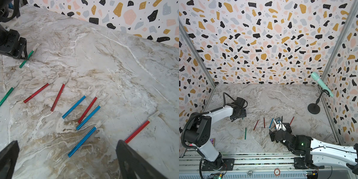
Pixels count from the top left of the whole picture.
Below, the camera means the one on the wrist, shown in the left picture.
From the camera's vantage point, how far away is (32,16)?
530mm

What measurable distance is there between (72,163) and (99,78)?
0.844 feet

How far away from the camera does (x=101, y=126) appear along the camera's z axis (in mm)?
290

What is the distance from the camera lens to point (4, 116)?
0.792ft

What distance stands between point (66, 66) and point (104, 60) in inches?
6.18

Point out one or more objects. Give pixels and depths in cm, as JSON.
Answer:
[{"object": "blue knives", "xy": [81, 142], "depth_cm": 25.1}]

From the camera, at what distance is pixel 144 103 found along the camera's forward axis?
360mm

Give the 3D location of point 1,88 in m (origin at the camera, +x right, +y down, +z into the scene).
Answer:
(-0.289, -0.004, 0.280)

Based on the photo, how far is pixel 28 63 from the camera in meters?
0.352

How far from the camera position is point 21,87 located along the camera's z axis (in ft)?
0.971

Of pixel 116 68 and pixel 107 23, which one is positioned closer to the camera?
pixel 116 68

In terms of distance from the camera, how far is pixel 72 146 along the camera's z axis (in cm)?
24.7

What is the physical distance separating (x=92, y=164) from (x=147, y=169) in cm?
20.6

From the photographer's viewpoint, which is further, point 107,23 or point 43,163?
point 107,23

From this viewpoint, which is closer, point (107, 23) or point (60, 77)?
point (60, 77)

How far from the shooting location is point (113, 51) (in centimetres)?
47.2

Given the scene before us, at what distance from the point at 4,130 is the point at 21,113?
5.6 centimetres

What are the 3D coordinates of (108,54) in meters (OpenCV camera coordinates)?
(0.078, -0.140, 0.457)
